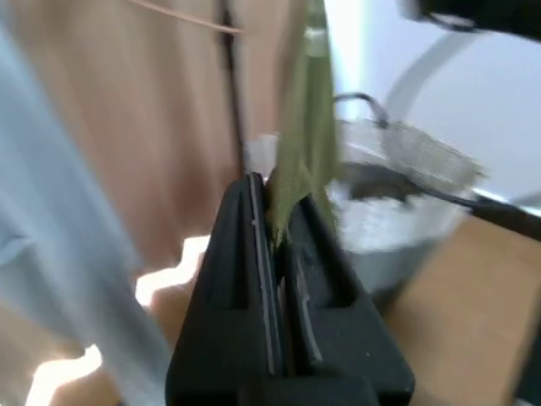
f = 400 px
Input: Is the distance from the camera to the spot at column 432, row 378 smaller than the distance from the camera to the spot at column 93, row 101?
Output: no
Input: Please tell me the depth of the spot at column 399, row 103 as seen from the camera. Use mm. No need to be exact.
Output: 1382 mm
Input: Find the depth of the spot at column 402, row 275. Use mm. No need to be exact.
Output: 959 mm
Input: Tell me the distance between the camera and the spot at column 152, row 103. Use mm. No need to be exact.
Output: 881 mm
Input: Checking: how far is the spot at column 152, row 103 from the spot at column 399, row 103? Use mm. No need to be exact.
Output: 860 mm
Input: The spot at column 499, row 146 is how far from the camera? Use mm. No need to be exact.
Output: 1248 mm
